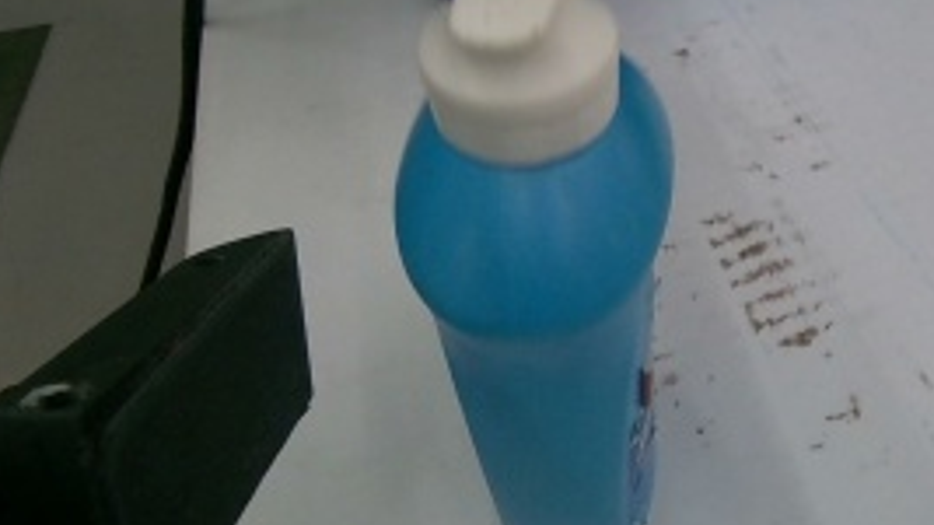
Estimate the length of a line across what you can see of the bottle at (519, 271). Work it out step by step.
Actual span ≈ 4.6 cm
Endpoints: (405, 264), (652, 281)
Span in the image = √((652 − 405)² + (281 − 264)²) = 248 px
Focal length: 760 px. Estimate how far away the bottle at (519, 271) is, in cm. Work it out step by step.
Depth = focal length × actual span / span in the image = 760 × 4.6 / 248 = 14.1 cm
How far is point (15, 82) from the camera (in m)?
1.482
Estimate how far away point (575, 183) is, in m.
0.128
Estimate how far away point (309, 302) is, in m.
0.320
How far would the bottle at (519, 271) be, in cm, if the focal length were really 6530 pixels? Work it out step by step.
Depth = focal length × actual span / span in the image = 6530 × 4.6 / 248 = 121.1 cm
